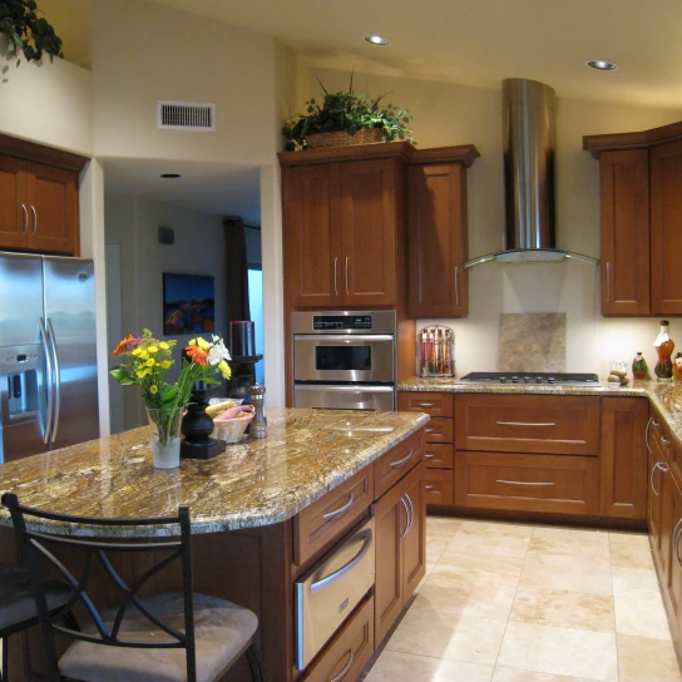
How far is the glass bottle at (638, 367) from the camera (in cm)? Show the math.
Edge pixels: (638, 351), (640, 379)
Real size ≈ 18.4 cm
Apparent size = √((640 - 638)² + (379 - 351)²) = 28 px
Focal length ≈ 720 px
Depth = focal length × real size / apparent size = 720 × 18.4 / 28 = 473.1 cm
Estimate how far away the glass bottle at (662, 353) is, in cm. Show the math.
Edge pixels: (664, 319), (664, 379)
Real size ≈ 37.7 cm
Apparent size = 379 - 319 = 60 px
Depth = focal length × real size / apparent size = 720 × 37.7 / 60 = 452.4 cm
